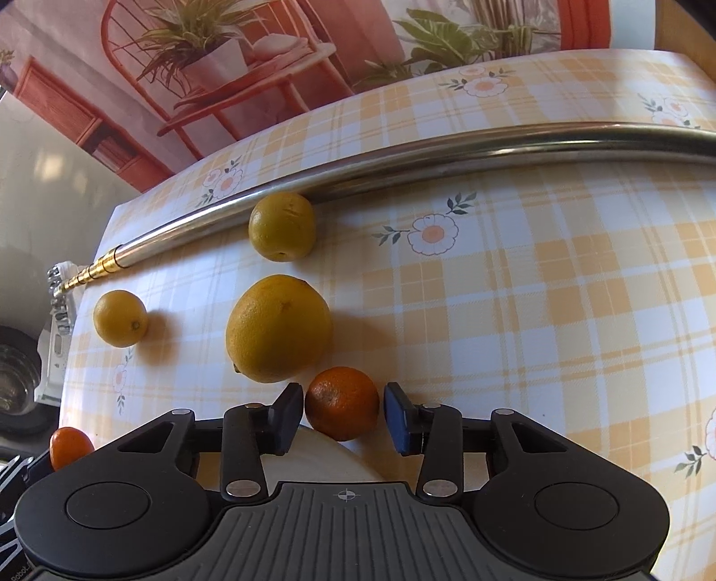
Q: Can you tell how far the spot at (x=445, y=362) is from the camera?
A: 16.7 centimetres.
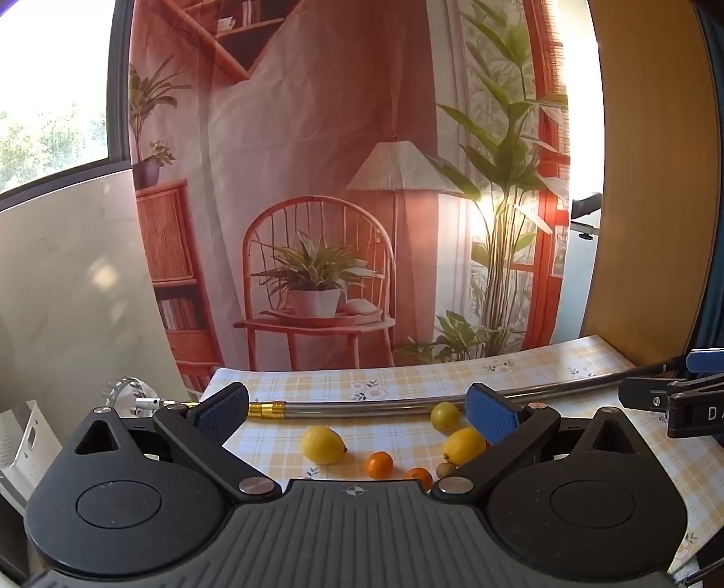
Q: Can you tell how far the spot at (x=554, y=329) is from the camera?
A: 91.6 centimetres.
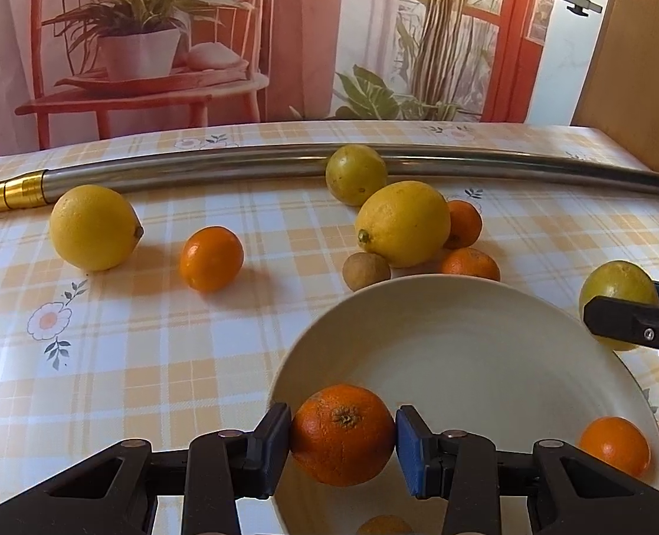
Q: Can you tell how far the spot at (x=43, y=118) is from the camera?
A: 65.7 centimetres.
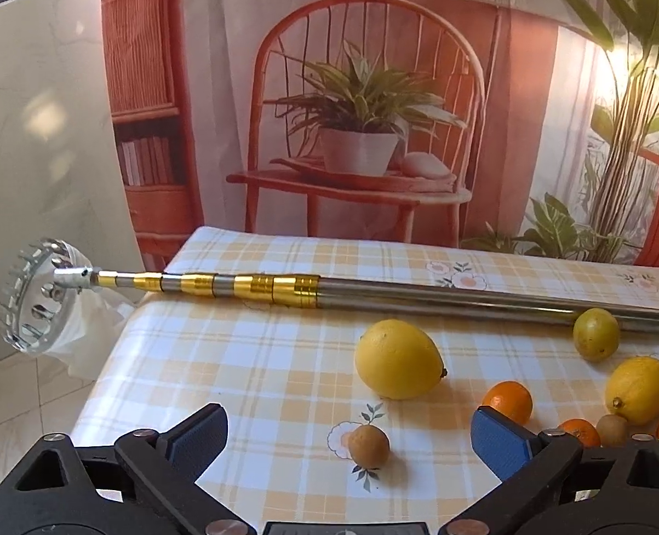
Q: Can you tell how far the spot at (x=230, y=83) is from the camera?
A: 69.1 centimetres.
